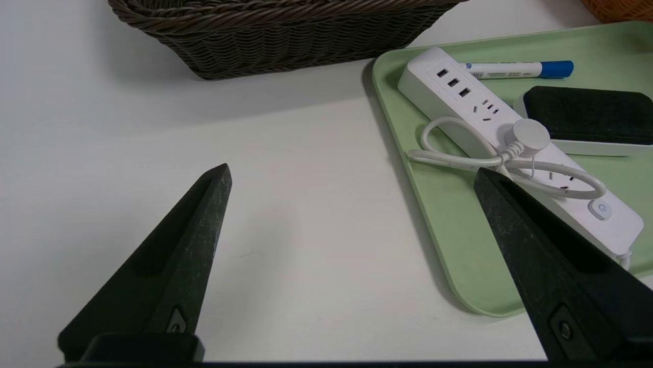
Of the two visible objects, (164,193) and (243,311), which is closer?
(243,311)

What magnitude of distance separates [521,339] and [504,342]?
0.01 meters

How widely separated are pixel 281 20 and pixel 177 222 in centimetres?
19.4

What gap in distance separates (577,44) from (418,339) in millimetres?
390

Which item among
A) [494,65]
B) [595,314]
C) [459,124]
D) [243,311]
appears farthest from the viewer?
[494,65]

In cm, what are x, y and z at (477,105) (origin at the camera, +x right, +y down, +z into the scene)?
(13.6, -7.3, 29.4)

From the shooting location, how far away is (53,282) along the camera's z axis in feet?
0.77

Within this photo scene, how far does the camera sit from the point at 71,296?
0.761ft

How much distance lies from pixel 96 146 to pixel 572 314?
335 mm

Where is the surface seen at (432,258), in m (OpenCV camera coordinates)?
(0.087, 0.058, 0.266)

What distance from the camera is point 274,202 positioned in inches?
10.81

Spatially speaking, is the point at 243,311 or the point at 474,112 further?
the point at 474,112

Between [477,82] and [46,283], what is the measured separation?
388 mm

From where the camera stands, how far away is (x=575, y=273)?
74 mm

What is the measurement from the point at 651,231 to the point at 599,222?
8.3cm

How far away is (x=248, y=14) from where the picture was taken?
0.23m

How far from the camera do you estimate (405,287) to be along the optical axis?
25.5 cm

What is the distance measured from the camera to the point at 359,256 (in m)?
0.26

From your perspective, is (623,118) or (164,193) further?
(623,118)

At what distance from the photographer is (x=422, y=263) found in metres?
0.26

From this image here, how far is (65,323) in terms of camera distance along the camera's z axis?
225 mm

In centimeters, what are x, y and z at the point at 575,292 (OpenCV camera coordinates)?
(5.5, 2.3, 7.2)

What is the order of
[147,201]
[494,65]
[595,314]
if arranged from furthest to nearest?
1. [494,65]
2. [147,201]
3. [595,314]
